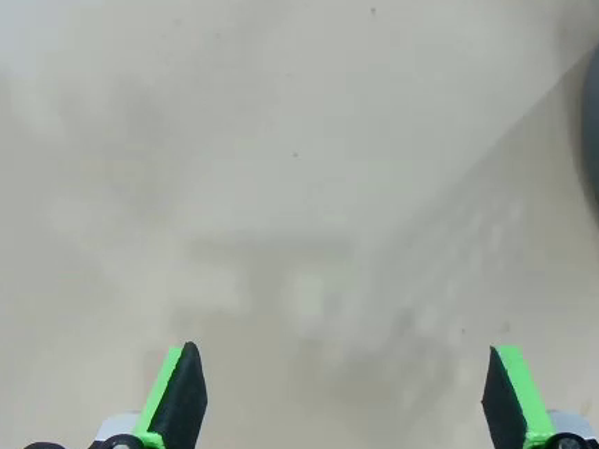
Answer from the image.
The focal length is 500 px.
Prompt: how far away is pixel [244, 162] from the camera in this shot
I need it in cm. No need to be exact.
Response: It's about 24 cm away.

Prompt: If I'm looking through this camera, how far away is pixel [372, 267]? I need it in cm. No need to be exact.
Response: I'd estimate 24 cm.

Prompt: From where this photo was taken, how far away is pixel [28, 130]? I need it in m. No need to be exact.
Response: Depth: 0.24 m.

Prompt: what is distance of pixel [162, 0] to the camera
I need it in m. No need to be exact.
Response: About 0.25 m.

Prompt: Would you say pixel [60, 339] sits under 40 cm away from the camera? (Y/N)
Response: Y

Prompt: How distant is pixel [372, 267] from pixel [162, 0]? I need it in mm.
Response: approx 183 mm

